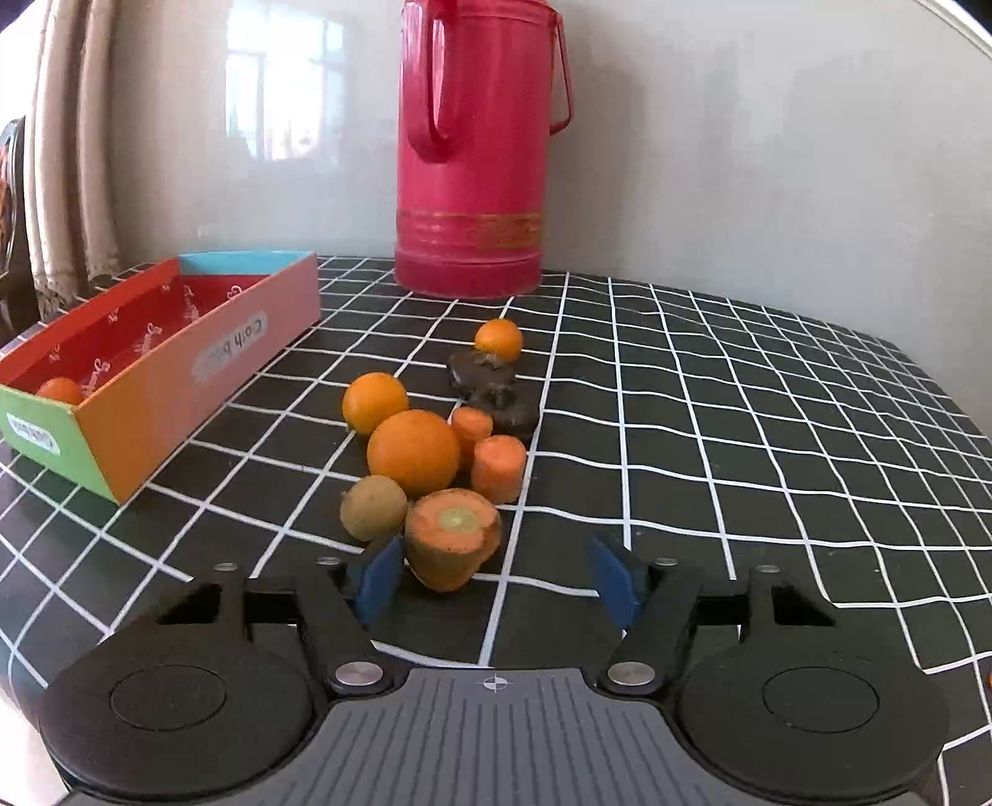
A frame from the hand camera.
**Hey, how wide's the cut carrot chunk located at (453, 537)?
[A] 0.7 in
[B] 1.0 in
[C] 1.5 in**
C

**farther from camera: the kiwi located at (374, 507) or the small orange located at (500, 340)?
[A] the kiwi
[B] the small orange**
B

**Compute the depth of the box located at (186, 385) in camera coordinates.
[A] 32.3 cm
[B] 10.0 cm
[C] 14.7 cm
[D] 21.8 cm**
D

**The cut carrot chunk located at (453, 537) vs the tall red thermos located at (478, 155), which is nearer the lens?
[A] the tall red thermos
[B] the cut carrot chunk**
B

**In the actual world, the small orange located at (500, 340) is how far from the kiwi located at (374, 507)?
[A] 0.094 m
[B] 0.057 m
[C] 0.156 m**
C

